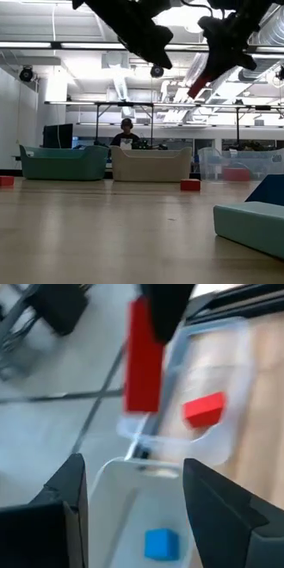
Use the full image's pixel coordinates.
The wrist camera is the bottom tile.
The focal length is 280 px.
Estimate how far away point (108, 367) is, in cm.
241.1
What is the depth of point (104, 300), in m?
3.295
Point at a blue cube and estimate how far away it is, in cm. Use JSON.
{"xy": [161, 544], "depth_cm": 31.4}
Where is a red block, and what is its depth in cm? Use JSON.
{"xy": [204, 410], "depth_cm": 38.4}
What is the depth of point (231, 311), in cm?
49.3
